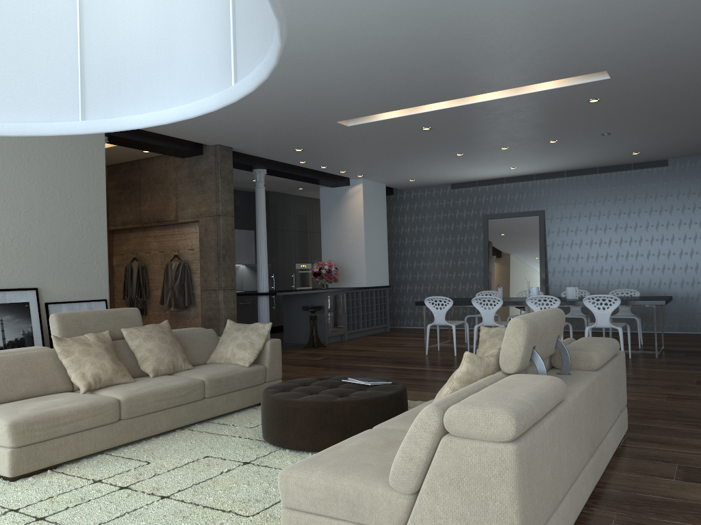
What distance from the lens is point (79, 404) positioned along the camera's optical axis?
394 centimetres

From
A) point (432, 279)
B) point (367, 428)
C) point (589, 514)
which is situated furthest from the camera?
point (432, 279)

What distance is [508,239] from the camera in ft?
38.8

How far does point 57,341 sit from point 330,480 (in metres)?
2.89

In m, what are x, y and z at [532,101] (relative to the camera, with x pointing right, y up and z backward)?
(1.99, 1.76, -6.62)

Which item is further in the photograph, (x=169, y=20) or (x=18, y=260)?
(x=18, y=260)

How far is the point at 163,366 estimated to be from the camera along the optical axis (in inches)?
195

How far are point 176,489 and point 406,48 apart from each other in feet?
12.1

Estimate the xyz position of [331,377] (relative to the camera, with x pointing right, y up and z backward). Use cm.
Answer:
(-15, -92, -485)

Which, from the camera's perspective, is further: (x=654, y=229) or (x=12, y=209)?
(x=654, y=229)

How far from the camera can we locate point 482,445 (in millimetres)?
2032

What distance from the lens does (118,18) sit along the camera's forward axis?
2.66 ft

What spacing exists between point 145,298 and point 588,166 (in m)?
7.92

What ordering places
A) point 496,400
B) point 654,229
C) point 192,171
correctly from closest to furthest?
point 496,400
point 192,171
point 654,229

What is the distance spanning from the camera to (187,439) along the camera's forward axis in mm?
4361

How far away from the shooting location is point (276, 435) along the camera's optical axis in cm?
403

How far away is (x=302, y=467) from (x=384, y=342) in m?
7.91

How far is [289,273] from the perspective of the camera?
13.2 m

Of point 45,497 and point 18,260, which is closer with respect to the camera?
point 45,497

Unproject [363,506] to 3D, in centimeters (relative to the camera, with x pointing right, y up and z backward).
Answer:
(5, -91, -226)

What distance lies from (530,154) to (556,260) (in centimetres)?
266

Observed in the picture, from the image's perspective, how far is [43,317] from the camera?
601cm

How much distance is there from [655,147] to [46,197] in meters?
8.52
